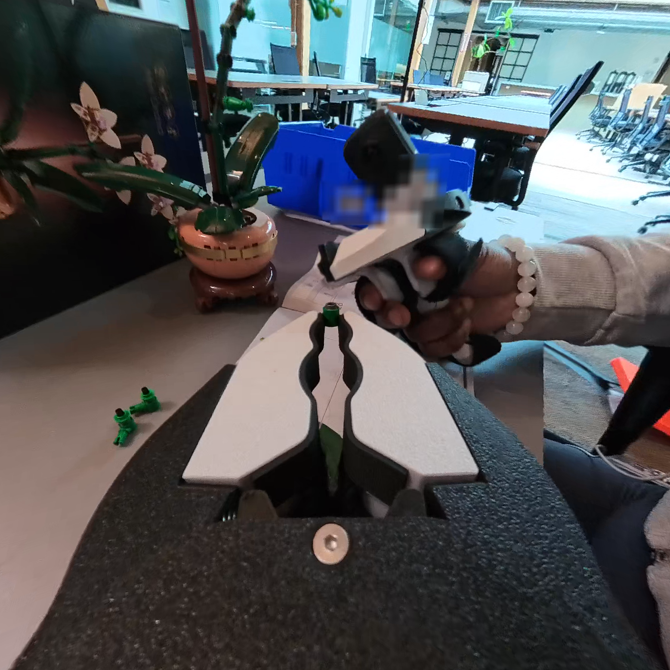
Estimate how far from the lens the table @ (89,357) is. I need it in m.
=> Close to 0.218 meters.
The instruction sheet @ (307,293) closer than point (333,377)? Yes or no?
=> No
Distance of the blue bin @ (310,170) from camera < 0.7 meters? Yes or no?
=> Yes
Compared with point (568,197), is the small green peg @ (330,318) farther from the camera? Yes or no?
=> No
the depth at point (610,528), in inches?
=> 9.8 inches.
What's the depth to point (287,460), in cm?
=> The depth is 6.7 centimeters.
